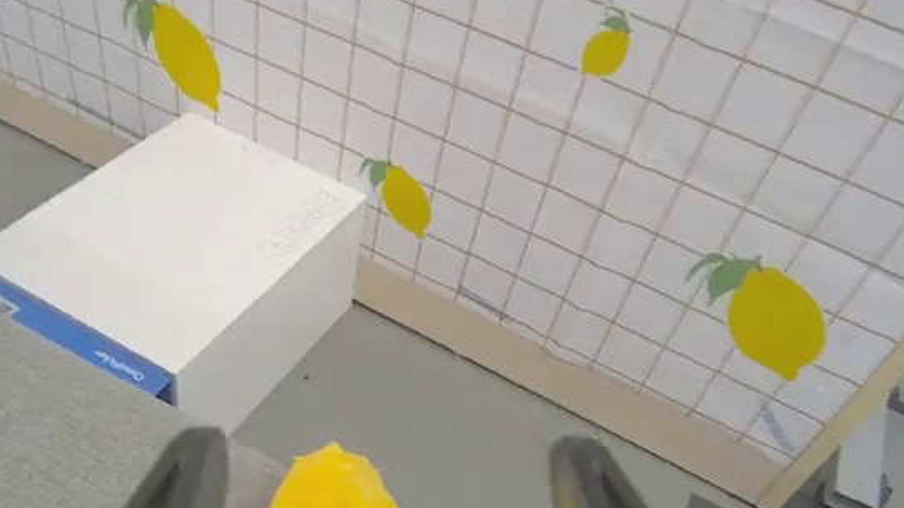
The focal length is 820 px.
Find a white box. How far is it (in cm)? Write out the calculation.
Position in the image: (192, 251)
Edge pixels: (67, 190), (325, 331)
Apparent size = sqrt((325 - 67)^2 + (331 - 190)^2) = 294 px
Physical size ≈ 27.4 cm
Distance = focal length * physical size / apparent size = 820 * 27.4 / 294 = 76.4 cm
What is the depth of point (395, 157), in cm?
74.6
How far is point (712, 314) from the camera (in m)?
0.68
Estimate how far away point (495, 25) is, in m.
0.62
